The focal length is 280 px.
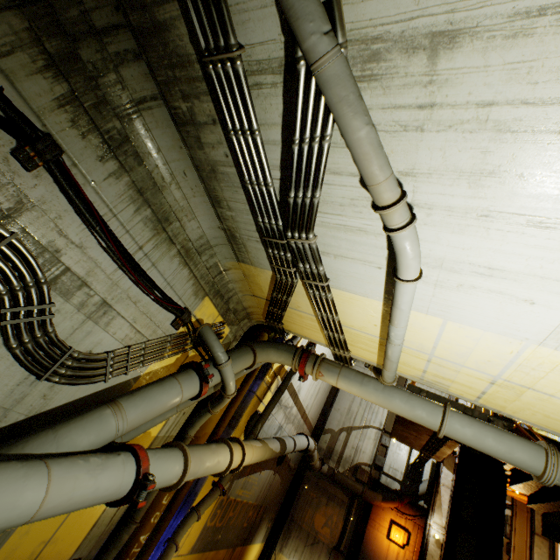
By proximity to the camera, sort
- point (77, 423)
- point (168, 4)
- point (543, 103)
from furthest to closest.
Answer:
point (77, 423) > point (168, 4) > point (543, 103)

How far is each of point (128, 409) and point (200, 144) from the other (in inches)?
140

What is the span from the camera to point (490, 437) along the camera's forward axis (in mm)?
4746

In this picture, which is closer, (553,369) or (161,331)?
(553,369)

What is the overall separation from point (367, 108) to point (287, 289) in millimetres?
3123

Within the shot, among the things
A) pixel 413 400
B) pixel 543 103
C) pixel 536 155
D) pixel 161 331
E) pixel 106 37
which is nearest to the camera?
pixel 543 103

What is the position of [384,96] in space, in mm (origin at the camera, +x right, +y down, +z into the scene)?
(820, -1437, 2195)

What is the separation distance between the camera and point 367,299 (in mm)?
4215

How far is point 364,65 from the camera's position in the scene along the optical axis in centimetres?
211

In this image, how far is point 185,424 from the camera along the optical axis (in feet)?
19.9

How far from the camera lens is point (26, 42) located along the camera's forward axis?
2.53 metres

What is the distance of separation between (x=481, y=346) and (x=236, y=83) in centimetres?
428

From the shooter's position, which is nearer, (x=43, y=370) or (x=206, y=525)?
(x=43, y=370)

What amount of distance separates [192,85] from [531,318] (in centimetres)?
443

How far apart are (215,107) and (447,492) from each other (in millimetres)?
15193

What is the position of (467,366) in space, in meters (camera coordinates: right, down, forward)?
(2.83, 1.30, 4.22)

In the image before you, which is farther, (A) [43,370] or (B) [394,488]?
(B) [394,488]

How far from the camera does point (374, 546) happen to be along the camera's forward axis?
1252 centimetres

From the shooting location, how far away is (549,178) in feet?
6.77

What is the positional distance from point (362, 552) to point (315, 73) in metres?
17.5

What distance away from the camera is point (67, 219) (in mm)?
3145

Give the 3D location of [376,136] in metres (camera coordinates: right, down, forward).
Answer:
(0.79, -1.17, 2.29)

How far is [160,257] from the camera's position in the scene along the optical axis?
14.2ft
